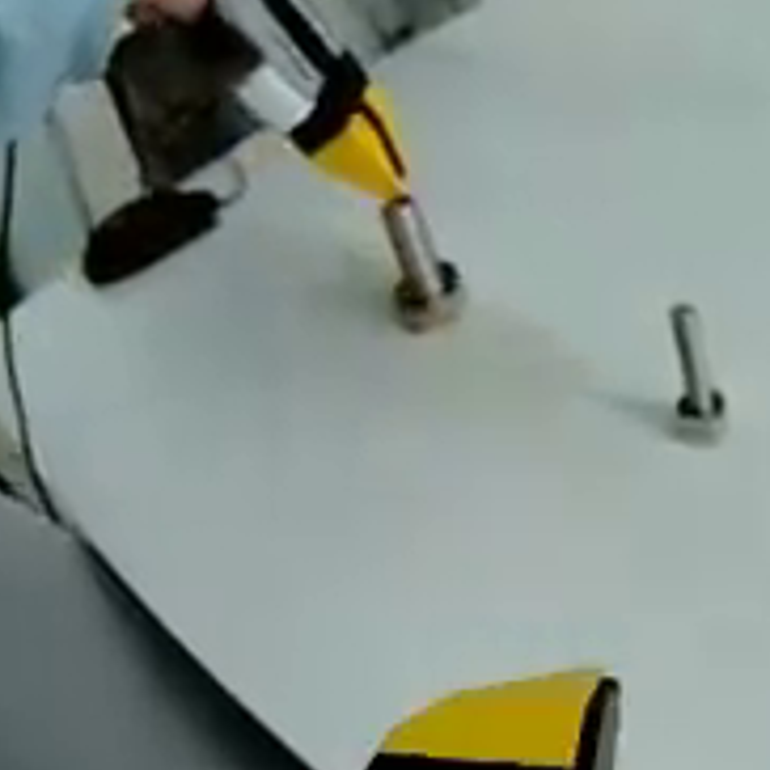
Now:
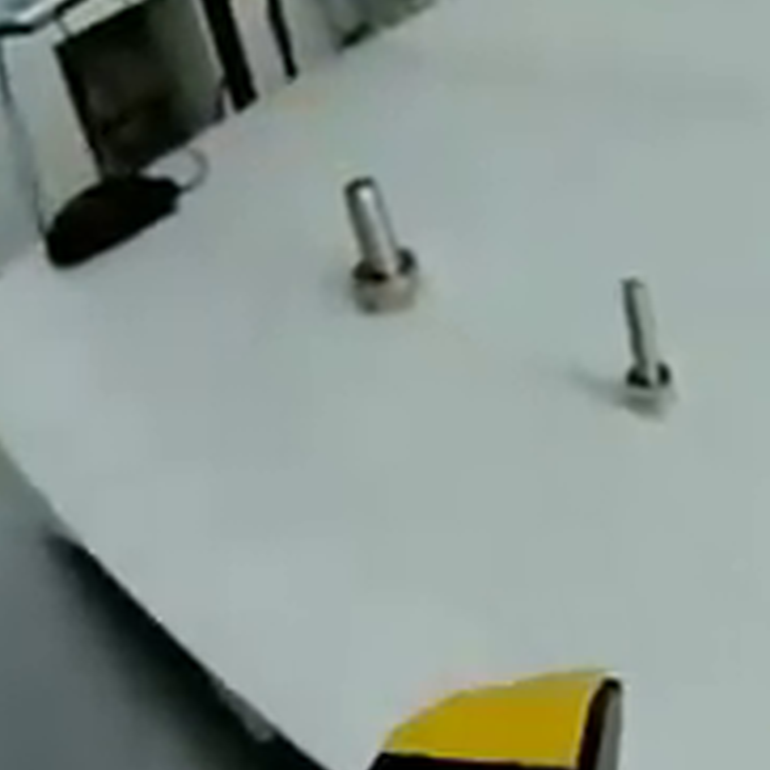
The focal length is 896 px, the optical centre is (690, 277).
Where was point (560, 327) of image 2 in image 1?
[607, 348]
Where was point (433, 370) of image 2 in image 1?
[475, 390]
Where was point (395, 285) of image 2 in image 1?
[438, 306]
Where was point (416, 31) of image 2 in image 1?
[459, 33]
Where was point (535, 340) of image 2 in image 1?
[579, 359]
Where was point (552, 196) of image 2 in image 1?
[596, 206]
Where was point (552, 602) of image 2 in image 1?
[595, 636]
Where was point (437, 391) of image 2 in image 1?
[480, 413]
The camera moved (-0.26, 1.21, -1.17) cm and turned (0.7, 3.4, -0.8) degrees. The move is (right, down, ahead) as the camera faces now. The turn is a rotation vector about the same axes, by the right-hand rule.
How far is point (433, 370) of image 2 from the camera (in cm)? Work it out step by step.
Match in image 1: (475, 390)
Lens distortion: too large to triangulate
Estimated depth ≈ 40.4 cm
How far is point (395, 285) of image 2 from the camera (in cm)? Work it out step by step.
Match in image 1: (438, 306)
Lens distortion: too large to triangulate
Estimated depth ≈ 44.6 cm
